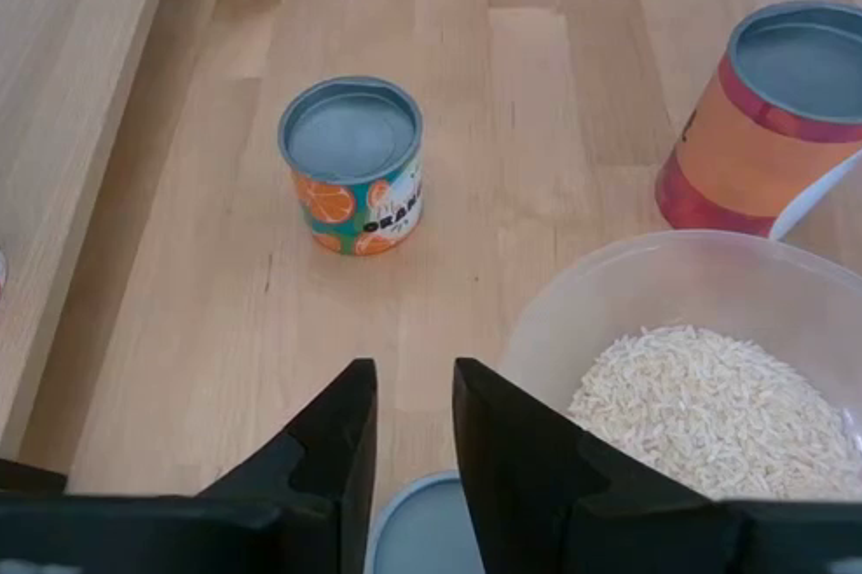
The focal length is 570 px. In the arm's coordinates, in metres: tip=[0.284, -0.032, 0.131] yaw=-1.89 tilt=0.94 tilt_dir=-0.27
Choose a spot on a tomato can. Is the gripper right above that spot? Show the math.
Tomato can: pixel (805, 100)
Spot straight below the gripper: (410, 502)
Offset right in the picture ≈ 0.152 m
Offset up in the picture ≈ 0.126 m
Picture right, in the arm's axes = (cos(yaw), sin(yaw)) = (cos(-1.89), sin(-1.89)) = (-0.314, -0.949)
Picture up, in the arm's axes = (-sin(yaw), cos(yaw)) = (0.949, -0.314)
Move = offset right · picture right + offset up · picture up = 0.152 · (-0.314, -0.949) + 0.126 · (0.949, -0.314) = (0.072, -0.184) m
New position = tip + move = (0.284, -0.032) + (0.072, -0.184) = (0.356, -0.216) m
Distance to move = √(0.072² + (-0.184)²) = 0.198 m
Lined up (within 0.02 m)? 0.198 ≥ 0.02, so no
